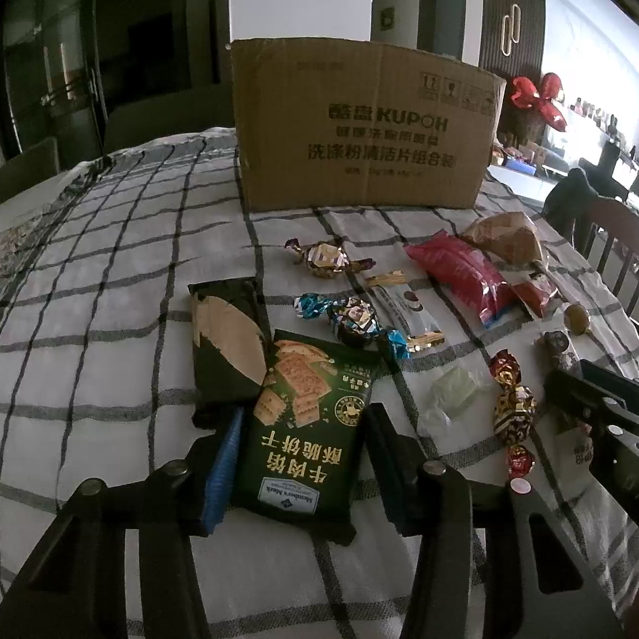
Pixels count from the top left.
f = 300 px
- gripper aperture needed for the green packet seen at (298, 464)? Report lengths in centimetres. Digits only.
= 4.3
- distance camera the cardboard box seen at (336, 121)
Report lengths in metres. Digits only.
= 0.182
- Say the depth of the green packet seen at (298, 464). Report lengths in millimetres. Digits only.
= 99
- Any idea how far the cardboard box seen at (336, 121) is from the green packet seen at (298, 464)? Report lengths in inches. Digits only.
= 8.7
